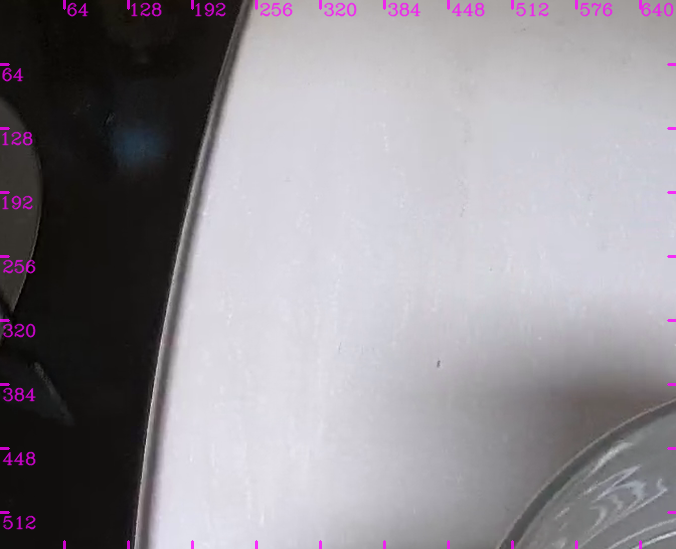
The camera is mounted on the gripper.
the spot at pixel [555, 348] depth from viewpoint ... 0.23 metres
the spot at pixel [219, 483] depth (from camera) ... 0.20 metres
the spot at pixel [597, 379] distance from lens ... 0.22 metres
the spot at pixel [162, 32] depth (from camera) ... 0.31 metres
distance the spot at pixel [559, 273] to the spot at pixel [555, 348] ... 0.03 metres
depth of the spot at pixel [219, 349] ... 0.23 metres
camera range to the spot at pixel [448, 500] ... 0.20 metres
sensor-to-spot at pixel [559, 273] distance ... 0.25 metres
